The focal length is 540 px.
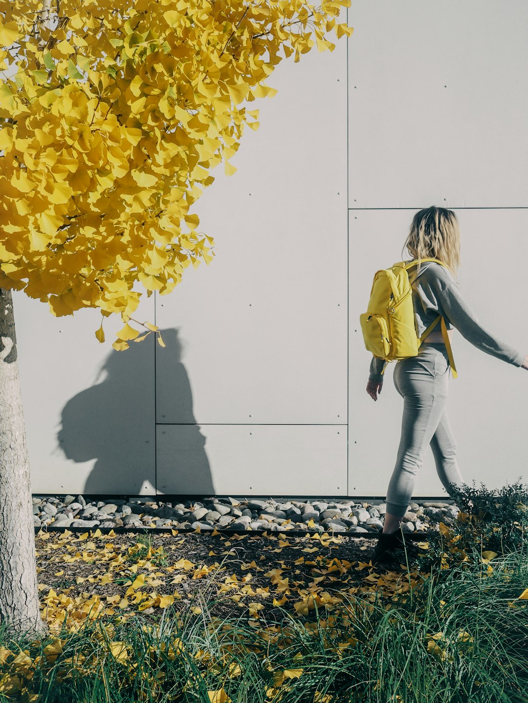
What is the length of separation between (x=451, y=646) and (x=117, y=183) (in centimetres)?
180

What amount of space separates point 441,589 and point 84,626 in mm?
1435

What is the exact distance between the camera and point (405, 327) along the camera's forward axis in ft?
9.63

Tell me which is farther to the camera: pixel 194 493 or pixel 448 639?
pixel 194 493

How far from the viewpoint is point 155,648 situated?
70.9 inches

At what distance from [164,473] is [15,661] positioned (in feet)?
8.74

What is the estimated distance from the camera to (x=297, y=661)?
1776 millimetres

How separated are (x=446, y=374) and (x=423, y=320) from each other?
0.34 m

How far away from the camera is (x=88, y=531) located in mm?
3725

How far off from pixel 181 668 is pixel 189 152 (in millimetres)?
1579

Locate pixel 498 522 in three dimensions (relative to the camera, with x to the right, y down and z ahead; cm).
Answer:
(118, 86, 274)

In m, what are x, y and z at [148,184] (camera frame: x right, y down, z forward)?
(-0.31, -0.45, 1.47)

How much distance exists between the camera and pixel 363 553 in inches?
128

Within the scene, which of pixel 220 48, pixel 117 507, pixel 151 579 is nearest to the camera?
pixel 220 48

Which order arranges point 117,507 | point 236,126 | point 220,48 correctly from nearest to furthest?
point 220,48 < point 236,126 < point 117,507

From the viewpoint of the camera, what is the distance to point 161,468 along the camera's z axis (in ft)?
14.7

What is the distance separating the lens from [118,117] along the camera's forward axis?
1631 mm

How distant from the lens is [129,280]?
68.4 inches

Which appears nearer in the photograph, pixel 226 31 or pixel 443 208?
pixel 226 31

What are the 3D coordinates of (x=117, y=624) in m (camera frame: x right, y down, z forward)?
(-0.58, 1.08, 2.14)

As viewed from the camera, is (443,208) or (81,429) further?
(81,429)

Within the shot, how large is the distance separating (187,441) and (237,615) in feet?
6.79

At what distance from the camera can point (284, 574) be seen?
2.98 m
